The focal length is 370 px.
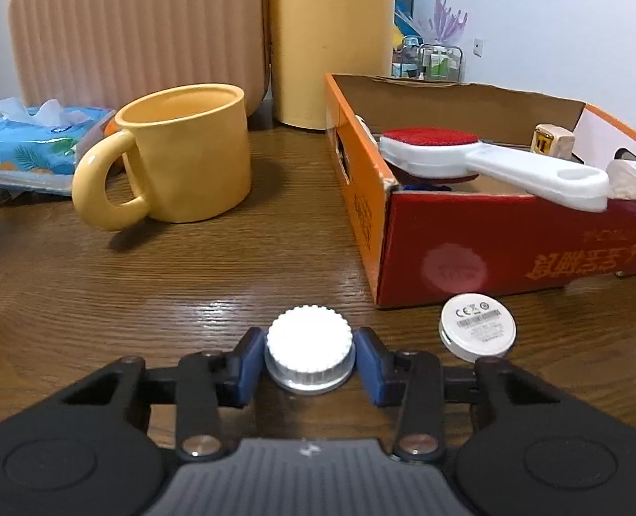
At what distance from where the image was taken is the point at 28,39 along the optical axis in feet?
0.87

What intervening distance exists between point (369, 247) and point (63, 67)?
38.5 centimetres

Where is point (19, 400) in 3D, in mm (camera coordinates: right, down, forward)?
(-154, 76, 136)

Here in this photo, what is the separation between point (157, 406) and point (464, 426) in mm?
133

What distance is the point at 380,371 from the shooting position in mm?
107

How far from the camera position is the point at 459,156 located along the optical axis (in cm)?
21.3

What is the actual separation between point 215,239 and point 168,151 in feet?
0.22

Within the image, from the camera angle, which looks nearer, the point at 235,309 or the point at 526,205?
the point at 526,205

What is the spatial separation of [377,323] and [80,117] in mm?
312

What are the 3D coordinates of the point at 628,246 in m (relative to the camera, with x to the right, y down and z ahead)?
(0.205, -0.005, 0.182)

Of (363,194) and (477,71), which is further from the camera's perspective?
(477,71)

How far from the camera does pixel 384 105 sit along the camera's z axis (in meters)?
0.34

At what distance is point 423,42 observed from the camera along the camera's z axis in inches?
86.84

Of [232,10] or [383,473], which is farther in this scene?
[232,10]

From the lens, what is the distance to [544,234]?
16.5cm

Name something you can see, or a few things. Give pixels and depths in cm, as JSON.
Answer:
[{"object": "red box", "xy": [537, 243], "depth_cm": 17.0}, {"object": "ribbed white cap", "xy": [309, 348], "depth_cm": 15.0}, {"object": "counter", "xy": [114, 273], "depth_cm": 21.2}]

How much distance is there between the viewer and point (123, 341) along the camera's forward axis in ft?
0.57

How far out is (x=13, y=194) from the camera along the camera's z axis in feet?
0.93
